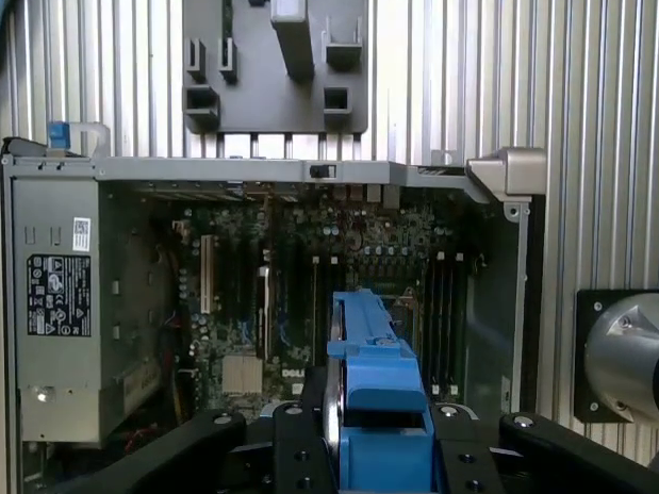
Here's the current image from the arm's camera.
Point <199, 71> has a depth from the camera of 45.7 cm.
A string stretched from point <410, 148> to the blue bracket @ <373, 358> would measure 40.0 cm.
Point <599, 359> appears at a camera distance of 47.4 cm.
